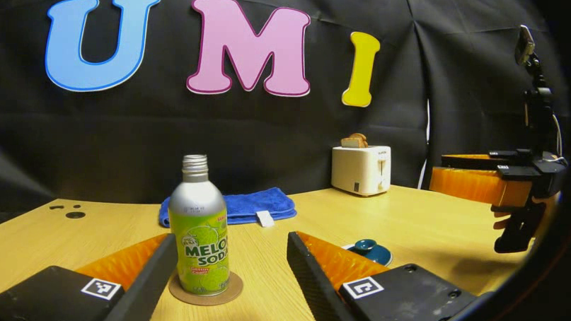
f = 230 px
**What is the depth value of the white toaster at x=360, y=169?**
Approximately 0.630 m.

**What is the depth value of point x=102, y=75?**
Approximately 0.349 m.

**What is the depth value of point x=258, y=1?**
Approximately 0.471 m.

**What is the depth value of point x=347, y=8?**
Approximately 0.604 m.

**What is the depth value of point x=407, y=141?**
Approximately 0.709 m.

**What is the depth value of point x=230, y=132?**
Approximately 0.538 m.

